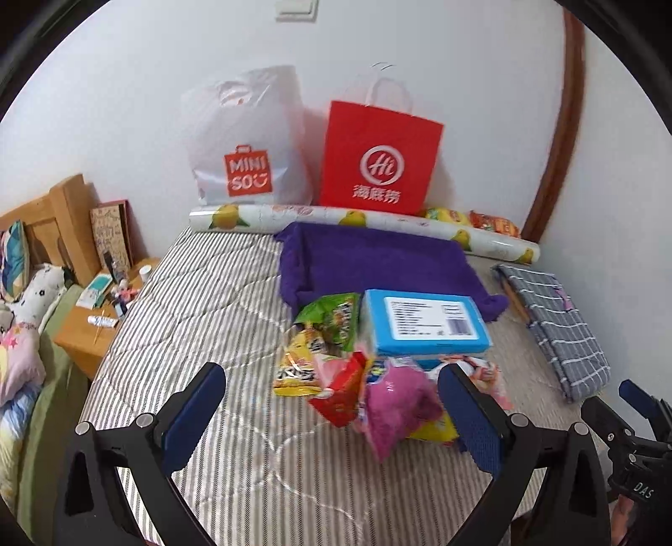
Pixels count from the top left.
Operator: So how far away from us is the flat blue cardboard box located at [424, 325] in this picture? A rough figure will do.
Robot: 280 mm
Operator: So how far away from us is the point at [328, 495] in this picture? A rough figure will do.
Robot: 182 mm
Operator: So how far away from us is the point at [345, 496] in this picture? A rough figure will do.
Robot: 183 mm
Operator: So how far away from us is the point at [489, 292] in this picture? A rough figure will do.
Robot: 460 mm
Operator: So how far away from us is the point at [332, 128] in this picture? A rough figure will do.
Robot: 409 mm
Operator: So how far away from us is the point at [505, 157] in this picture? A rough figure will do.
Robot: 542 mm
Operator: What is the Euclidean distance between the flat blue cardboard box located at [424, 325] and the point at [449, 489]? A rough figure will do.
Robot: 189 mm
